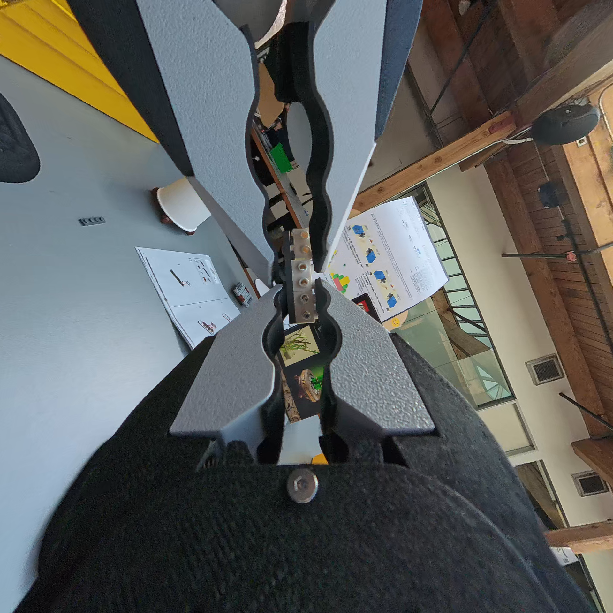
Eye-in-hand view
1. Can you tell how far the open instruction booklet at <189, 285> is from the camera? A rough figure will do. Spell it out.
forty-four centimetres
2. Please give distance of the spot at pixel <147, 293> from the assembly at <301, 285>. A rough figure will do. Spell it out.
thirty-one centimetres
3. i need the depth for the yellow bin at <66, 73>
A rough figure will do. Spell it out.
thirty-five centimetres
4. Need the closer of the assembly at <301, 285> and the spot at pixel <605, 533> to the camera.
the assembly at <301, 285>
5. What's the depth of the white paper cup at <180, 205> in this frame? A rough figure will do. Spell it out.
forty-four centimetres
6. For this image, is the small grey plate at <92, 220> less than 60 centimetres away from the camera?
yes
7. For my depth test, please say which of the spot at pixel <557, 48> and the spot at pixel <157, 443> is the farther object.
the spot at pixel <557, 48>
